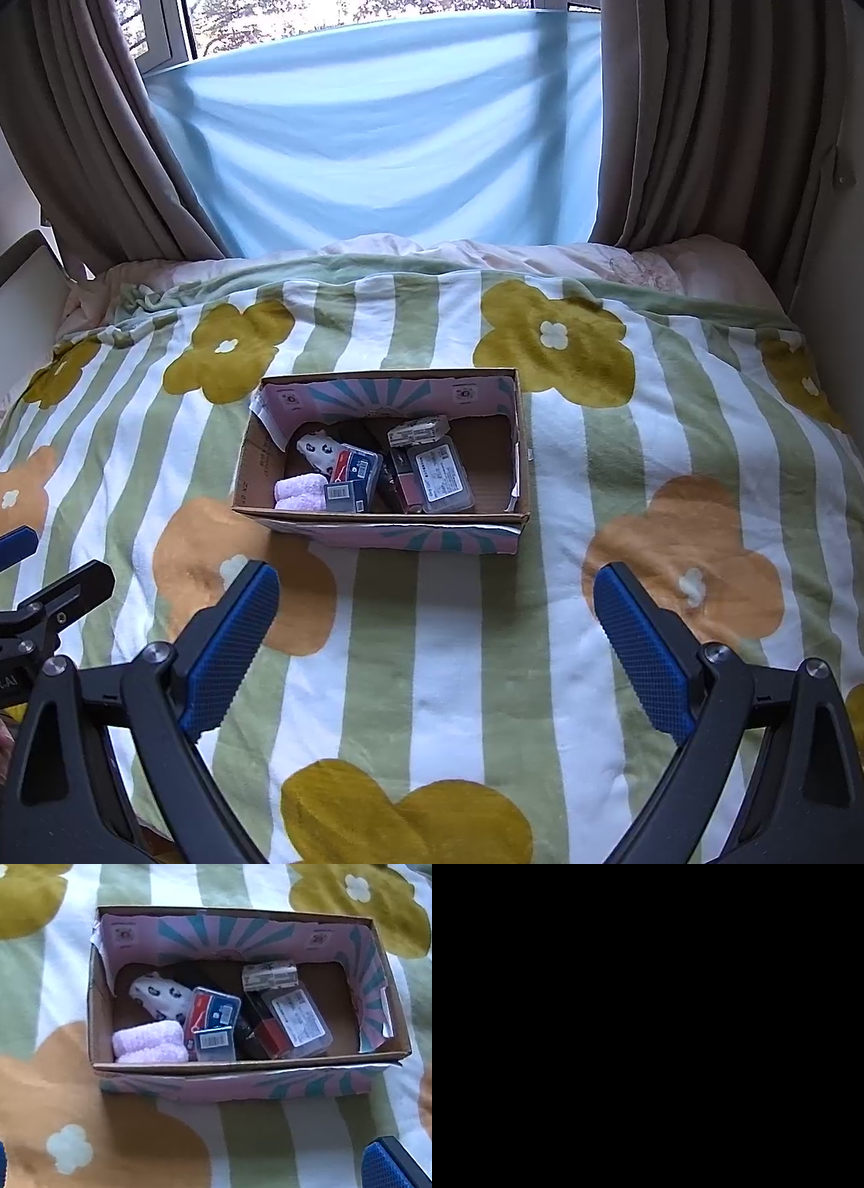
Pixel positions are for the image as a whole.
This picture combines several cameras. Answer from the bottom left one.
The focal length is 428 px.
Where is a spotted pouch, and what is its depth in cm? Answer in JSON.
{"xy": [162, 997], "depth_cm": 49.2}
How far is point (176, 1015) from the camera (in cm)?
48.6
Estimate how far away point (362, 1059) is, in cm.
40.2
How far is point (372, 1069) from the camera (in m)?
0.419
